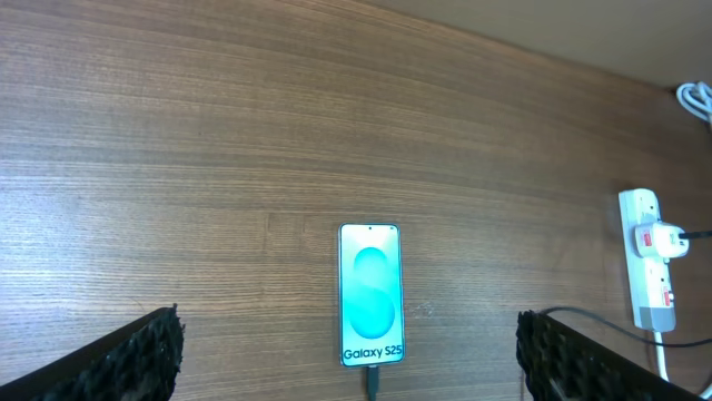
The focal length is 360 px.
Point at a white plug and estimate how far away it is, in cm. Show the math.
Position in the image: (659, 241)
Opposite edges: (661, 222), (661, 256)
Size in the image = 256 - 222 = 34 px
Actual size: about 4.8 cm
Depth = focal length * actual size / size in the image = 360 * 4.8 / 34 = 50.8 cm
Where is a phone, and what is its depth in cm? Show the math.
Position in the image: (369, 241)
Opposite edges: (369, 224), (373, 365)
Size in the image = sqrt((373 - 369)^2 + (365 - 224)^2) = 141 px
Actual size: about 14.5 cm
Depth = focal length * actual size / size in the image = 360 * 14.5 / 141 = 37.0 cm
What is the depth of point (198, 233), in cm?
34.5
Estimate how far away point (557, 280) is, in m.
0.485
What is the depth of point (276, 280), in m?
0.361
